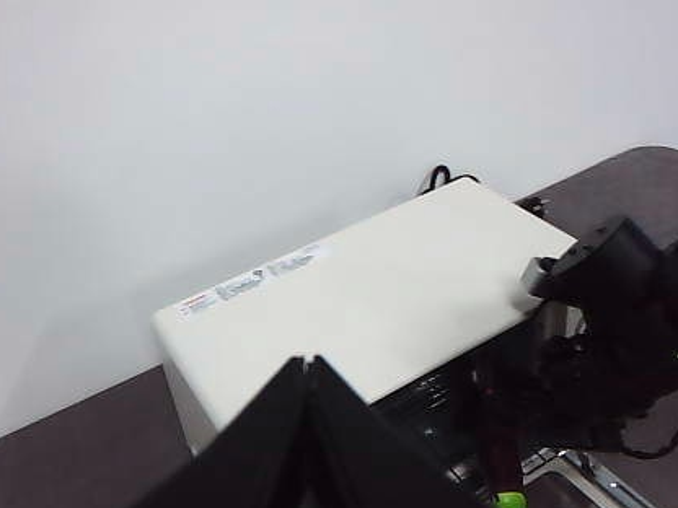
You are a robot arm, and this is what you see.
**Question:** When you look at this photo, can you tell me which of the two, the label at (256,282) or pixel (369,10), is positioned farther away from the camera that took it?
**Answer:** pixel (369,10)

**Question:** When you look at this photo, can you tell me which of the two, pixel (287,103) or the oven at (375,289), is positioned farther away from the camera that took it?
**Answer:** pixel (287,103)

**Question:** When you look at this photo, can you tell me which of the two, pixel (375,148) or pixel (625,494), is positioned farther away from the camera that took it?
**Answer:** pixel (375,148)

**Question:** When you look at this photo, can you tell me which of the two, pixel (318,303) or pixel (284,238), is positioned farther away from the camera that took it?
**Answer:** pixel (284,238)

